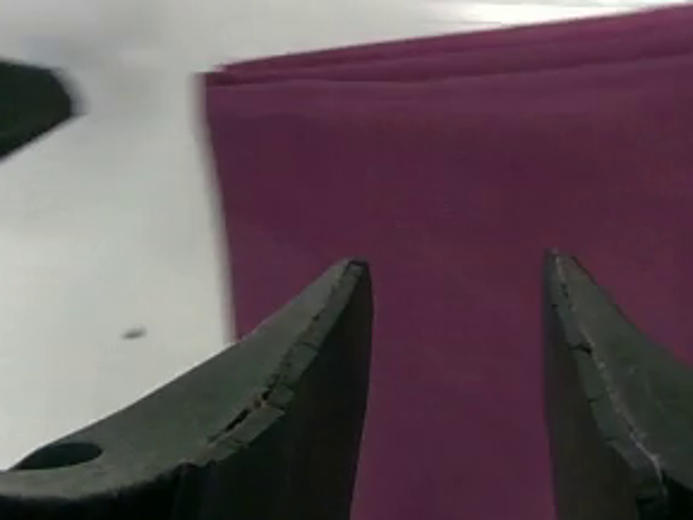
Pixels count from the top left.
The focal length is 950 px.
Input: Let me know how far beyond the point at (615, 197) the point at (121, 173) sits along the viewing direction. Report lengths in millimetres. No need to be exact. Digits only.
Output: 101
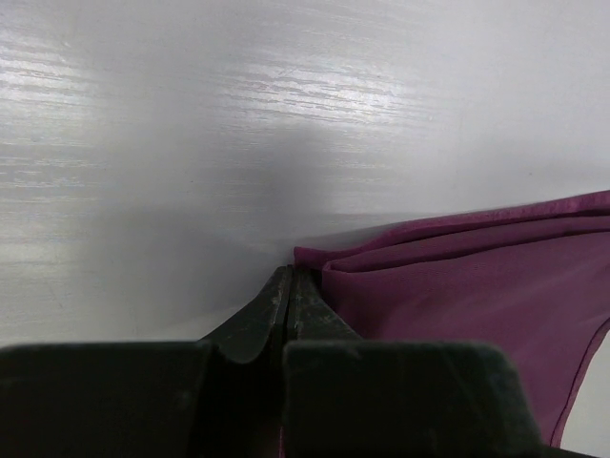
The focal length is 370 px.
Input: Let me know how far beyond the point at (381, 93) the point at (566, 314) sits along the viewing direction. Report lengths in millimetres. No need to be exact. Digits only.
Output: 117
